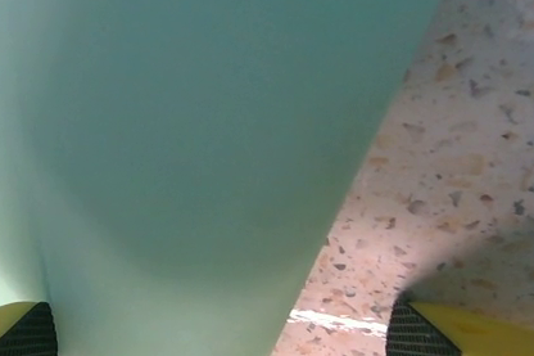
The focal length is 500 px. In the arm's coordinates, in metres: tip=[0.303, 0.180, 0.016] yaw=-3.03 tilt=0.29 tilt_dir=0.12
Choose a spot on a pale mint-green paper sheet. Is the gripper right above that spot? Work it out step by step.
Pale mint-green paper sheet: at (158, 26)
Going straight down, the gripper lands at: (228, 307)
Error right in the image: about -0.011 m
Error up in the image: about 0.055 m
Image right, in the arm's axes = (cos(yaw), sin(yaw)) = (cos(-3.03), sin(-3.03)) = (-0.994, -0.111)
Image up, in the arm's axes = (-sin(yaw), cos(yaw)) = (0.111, -0.994)
Move = error right * image right + error up * image up = -0.011 * (-0.994, -0.111) + 0.055 * (0.111, -0.994) = (0.017, -0.053) m
New position = tip + move = (0.303, 0.180) + (0.017, -0.053) = (0.320, 0.127) m
Length of the move = sqrt(0.017^2 + (-0.053)^2) = 0.056 m
Lined up (within 0.02 m)? 0.056 >= 0.02, so no
